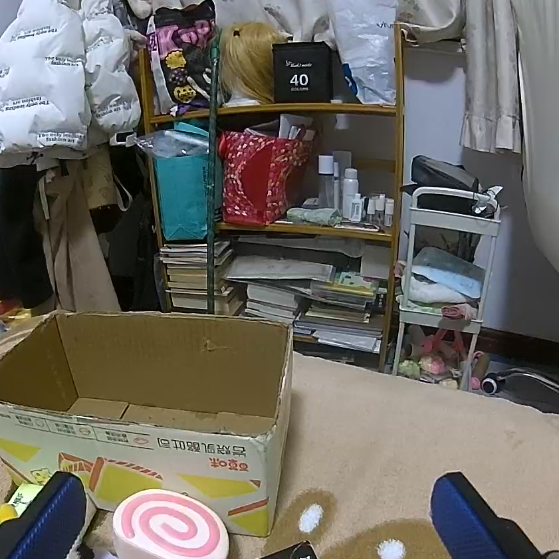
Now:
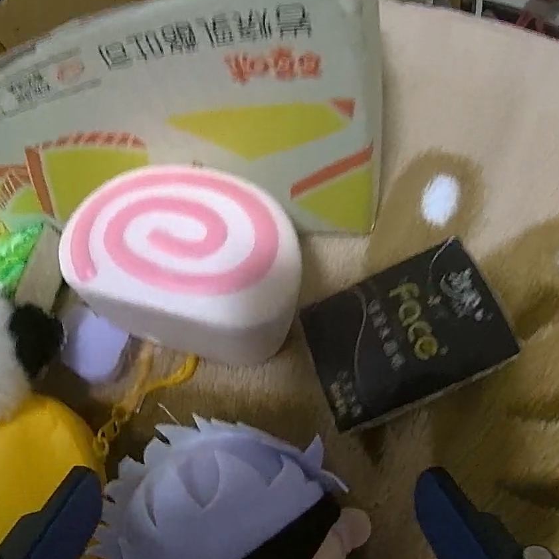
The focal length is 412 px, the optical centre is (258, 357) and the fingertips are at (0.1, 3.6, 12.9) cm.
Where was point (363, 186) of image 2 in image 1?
[263, 515]
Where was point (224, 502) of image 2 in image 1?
out of view
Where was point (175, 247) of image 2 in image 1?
[172, 532]
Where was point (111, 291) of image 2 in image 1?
[140, 545]
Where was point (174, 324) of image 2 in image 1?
out of view
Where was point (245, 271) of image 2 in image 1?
[203, 549]
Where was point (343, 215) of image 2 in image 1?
[253, 527]
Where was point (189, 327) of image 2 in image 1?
out of view
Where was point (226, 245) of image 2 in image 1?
[196, 537]
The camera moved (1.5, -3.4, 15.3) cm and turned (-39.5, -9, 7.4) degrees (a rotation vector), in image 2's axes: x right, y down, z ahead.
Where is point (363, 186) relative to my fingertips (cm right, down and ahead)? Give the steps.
Same point in image 1: (263, 515)
Lens distortion: too large to triangulate
Depth ~ 13.4 cm
Right of the camera ~ 3.7 cm
Down from the camera ~ -6.1 cm
Offset = (right, down, depth) - fingertips = (3.7, -6.1, 13.4) - (0.1, 3.6, 12.9) = (3.6, -9.7, 0.5) cm
Would closing now pinch that exact spot? no
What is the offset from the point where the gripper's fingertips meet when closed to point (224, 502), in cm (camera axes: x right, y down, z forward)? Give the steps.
Same point in image 1: out of view, so can't triangulate
Depth ~ 10.1 cm
Right of the camera ~ -0.9 cm
Down from the camera ~ 3.7 cm
Offset = (right, down, depth) - fingertips = (-0.9, 3.7, 10.1) - (0.1, 3.6, 12.9) = (-1.0, 0.1, -2.8) cm
Would closing now pinch that exact spot? maybe
